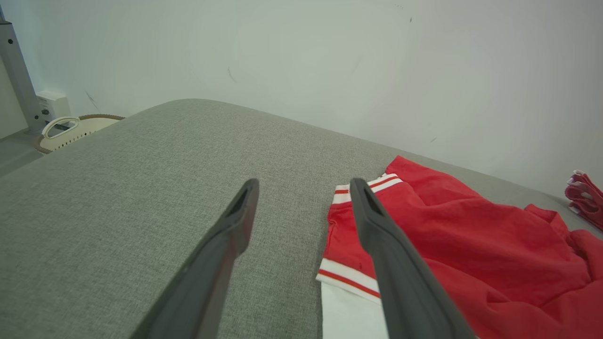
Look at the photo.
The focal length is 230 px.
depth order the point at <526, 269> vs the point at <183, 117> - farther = point at <183, 117>
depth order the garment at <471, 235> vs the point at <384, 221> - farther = garment at <471, 235>
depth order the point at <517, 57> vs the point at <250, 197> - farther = point at <517, 57>
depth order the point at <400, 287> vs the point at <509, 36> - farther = point at <509, 36>
